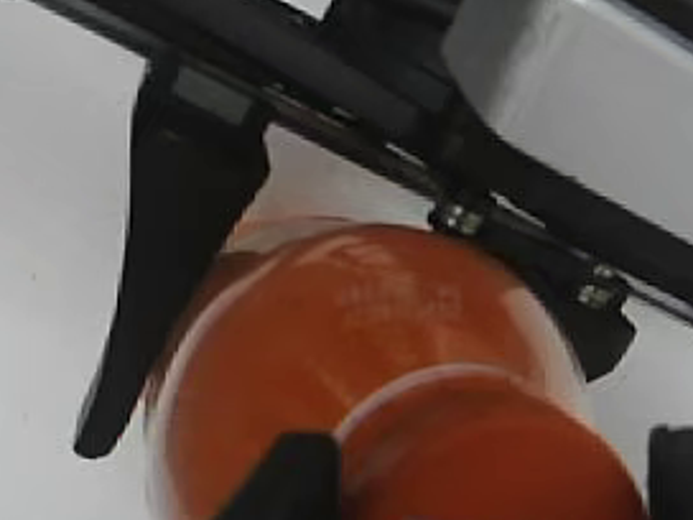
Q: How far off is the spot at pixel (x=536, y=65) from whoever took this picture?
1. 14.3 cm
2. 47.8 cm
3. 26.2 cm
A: 1
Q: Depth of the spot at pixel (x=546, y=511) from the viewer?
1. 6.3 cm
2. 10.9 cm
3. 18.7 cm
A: 2
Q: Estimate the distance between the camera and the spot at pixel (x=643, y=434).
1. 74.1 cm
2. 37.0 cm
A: 2
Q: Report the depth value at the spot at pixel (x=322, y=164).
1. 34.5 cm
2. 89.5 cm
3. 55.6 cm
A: 1
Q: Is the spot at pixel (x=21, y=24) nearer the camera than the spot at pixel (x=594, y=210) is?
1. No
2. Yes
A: 1
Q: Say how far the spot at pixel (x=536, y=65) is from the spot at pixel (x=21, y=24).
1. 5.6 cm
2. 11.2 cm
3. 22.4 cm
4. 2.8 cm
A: 3
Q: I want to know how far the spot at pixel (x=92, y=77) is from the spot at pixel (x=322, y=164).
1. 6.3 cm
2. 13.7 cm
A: 1
